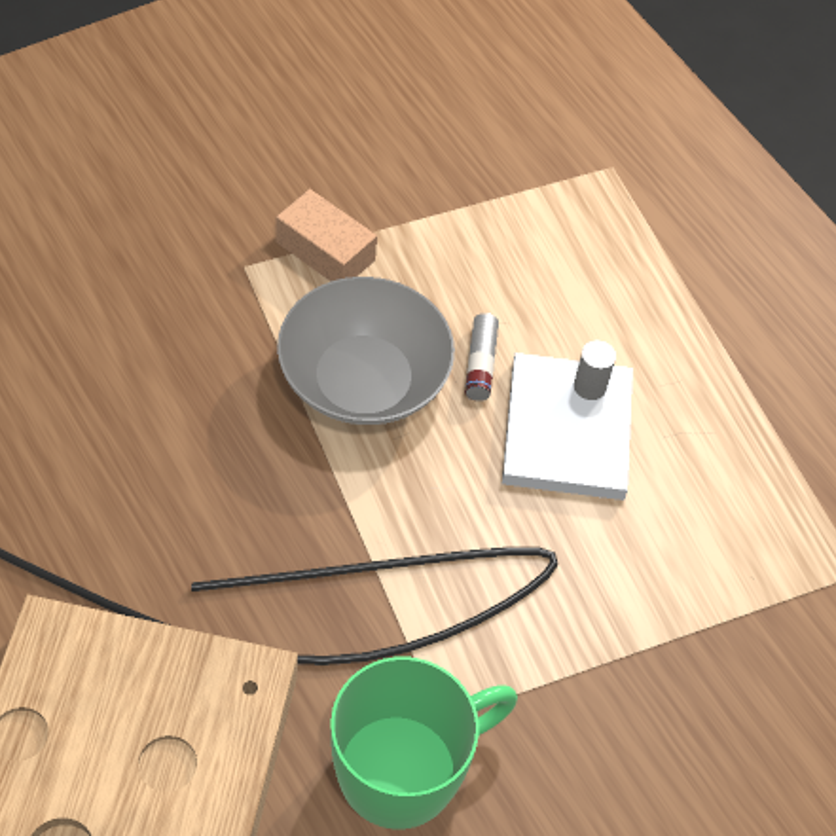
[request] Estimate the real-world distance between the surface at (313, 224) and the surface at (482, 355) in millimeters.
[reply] 161
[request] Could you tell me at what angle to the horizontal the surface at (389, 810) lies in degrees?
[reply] 86
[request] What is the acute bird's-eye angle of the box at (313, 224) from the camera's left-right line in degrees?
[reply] 40
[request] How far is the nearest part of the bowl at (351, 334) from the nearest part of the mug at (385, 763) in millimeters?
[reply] 189
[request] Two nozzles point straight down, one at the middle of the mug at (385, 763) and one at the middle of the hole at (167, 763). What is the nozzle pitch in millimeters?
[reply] 138
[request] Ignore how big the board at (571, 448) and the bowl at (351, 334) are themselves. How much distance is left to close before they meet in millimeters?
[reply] 49
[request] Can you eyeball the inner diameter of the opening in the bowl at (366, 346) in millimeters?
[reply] 119
